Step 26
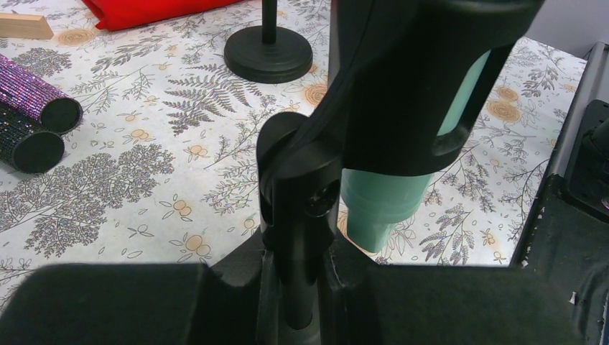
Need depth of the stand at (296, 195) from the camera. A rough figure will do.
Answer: approx. 3 inches
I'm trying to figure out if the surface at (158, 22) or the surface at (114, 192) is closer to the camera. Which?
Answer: the surface at (114, 192)
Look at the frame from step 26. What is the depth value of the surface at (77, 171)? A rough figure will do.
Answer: approx. 10 inches
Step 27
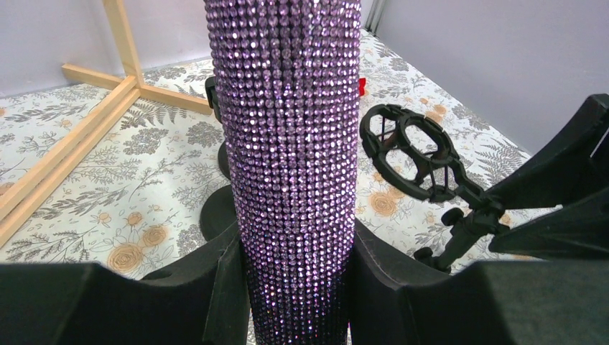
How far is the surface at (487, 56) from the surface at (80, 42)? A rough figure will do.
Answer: approx. 32 inches
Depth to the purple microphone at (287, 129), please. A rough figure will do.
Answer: approx. 3 inches
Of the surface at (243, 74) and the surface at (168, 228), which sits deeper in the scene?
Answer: the surface at (168, 228)
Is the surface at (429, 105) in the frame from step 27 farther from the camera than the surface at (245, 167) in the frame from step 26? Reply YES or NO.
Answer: YES
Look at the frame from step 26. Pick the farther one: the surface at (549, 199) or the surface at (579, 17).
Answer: the surface at (579, 17)
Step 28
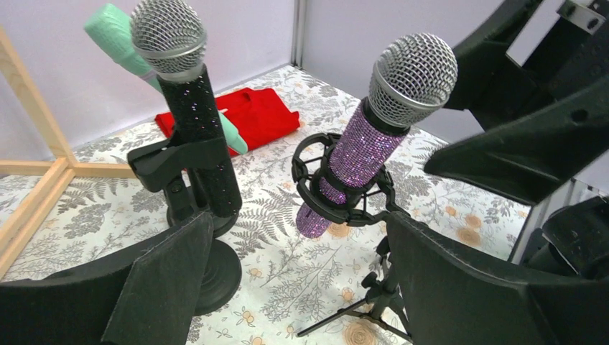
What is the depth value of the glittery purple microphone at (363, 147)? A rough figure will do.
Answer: approx. 9 inches
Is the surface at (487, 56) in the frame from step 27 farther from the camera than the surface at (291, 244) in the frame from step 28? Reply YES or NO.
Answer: YES
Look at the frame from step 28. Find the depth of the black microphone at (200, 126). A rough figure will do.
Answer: approx. 10 inches
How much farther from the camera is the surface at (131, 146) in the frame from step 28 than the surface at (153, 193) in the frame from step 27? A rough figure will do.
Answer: 7 inches
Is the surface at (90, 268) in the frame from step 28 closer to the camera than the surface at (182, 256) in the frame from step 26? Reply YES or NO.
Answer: YES
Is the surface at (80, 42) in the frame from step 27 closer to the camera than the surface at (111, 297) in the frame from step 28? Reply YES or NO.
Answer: NO
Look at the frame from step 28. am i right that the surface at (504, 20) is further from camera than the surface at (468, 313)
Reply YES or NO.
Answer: YES
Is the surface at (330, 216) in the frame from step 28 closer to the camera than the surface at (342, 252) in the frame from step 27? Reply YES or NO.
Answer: NO
